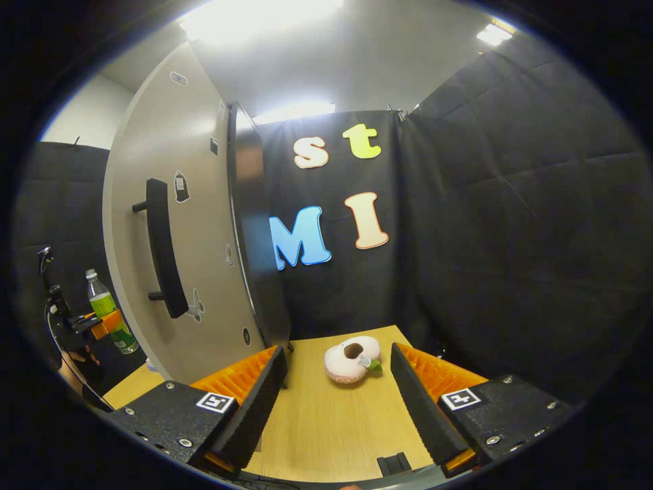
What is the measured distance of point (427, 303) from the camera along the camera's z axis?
2.655 ft

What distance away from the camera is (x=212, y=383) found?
80 millimetres

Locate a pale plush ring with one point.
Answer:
(352, 357)

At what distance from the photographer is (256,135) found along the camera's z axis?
2.088 feet

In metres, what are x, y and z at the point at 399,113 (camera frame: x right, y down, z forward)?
(0.404, -0.853, 0.966)

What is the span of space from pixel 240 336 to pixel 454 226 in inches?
29.60

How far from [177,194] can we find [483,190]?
77.1 centimetres

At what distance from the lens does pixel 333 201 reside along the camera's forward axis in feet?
3.088

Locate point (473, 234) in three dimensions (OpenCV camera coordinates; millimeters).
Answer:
(485, -43, 593)

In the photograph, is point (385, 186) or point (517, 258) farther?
point (385, 186)

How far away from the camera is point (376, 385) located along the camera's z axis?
17.57 inches

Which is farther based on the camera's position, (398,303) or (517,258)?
(398,303)

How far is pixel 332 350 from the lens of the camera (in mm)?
558

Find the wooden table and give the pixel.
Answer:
(322, 435)

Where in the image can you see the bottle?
[106, 309]

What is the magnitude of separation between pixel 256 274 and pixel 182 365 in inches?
12.68

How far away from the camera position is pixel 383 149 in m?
0.958

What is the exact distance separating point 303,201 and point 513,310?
94.0cm

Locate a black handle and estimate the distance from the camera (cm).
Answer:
(162, 248), 14.8 cm

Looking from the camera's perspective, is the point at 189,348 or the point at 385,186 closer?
the point at 189,348

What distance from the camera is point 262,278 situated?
520mm
